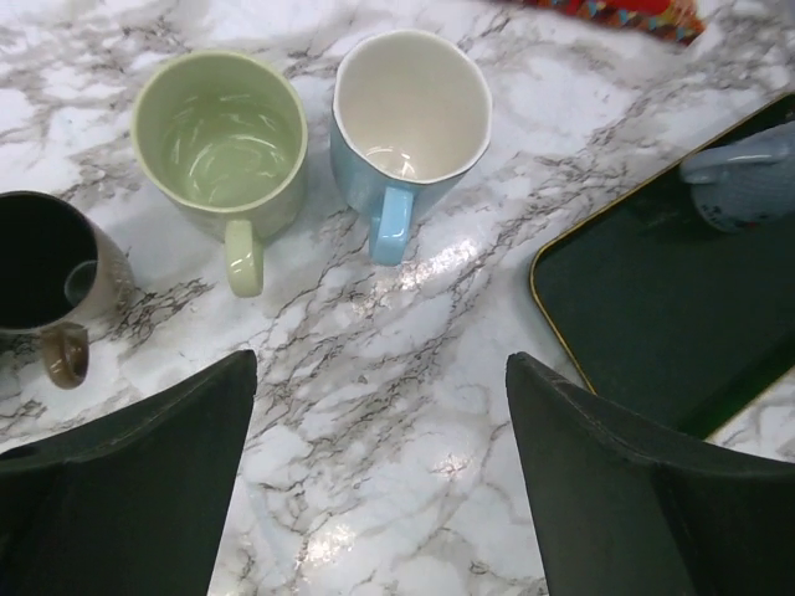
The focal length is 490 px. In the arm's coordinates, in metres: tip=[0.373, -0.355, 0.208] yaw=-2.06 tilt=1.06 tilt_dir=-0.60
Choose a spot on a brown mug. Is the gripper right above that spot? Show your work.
Brown mug: at (67, 276)
Going straight down, the gripper lands at: (337, 377)
Error right in the picture ~ -0.168 m
Error up in the picture ~ 0.061 m
Picture right, in the arm's axes = (cos(yaw), sin(yaw)) = (cos(-2.06), sin(-2.06)) = (-0.470, -0.883)
Picture up, in the arm's axes = (-sin(yaw), cos(yaw)) = (0.883, -0.470)
Move = error right * picture right + error up * picture up = -0.168 * (-0.470, -0.883) + 0.061 * (0.883, -0.470) = (0.133, 0.120) m
Goal = tip + move = (0.373, -0.355) + (0.133, 0.120) = (0.506, -0.235) m
Length of the move = sqrt(0.133**2 + 0.120**2) = 0.179 m
Lined up (within 0.02 m)? 0.179 >= 0.02, so no
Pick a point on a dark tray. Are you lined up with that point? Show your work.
Dark tray: at (668, 311)
Going straight down, the gripper lands at: (337, 377)
Error right in the picture ~ 0.255 m
Error up in the picture ~ 0.051 m
Picture right, in the arm's axes = (cos(yaw), sin(yaw)) = (cos(-2.06), sin(-2.06)) = (-0.470, -0.883)
Picture up, in the arm's axes = (-sin(yaw), cos(yaw)) = (0.883, -0.470)
Move = error right * picture right + error up * picture up = 0.255 * (-0.470, -0.883) + 0.051 * (0.883, -0.470) = (-0.075, -0.249) m
Goal = tip + move = (0.373, -0.355) + (-0.075, -0.249) = (0.298, -0.604) m
Length of the move = sqrt((-0.075)**2 + (-0.249)**2) = 0.260 m
Lined up (within 0.02 m)? 0.260 >= 0.02, so no
